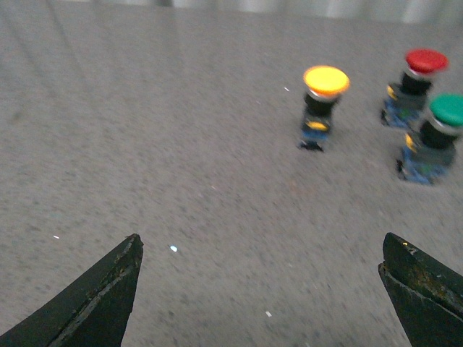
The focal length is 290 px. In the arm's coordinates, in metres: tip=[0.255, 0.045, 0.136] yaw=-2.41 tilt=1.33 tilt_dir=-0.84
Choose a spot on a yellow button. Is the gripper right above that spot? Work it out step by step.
Yellow button: pixel (322, 105)
Going straight down, the gripper lands at: (245, 338)
Error right in the picture ~ 0.072 m
Error up in the picture ~ 0.173 m
Picture right, in the arm's axes = (cos(yaw), sin(yaw)) = (cos(-2.41), sin(-2.41)) = (-0.744, -0.668)
Picture up, in the arm's axes = (-sin(yaw), cos(yaw)) = (0.668, -0.744)
Move = error right * picture right + error up * picture up = 0.072 * (-0.744, -0.668) + 0.173 * (0.668, -0.744) = (0.062, -0.177) m
Target = tip + move = (0.255, 0.045) + (0.062, -0.177) = (0.317, -0.132) m
Distance to move = sqrt(0.062**2 + (-0.177)**2) = 0.188 m
Lined up (within 0.02 m)? 0.188 >= 0.02, so no
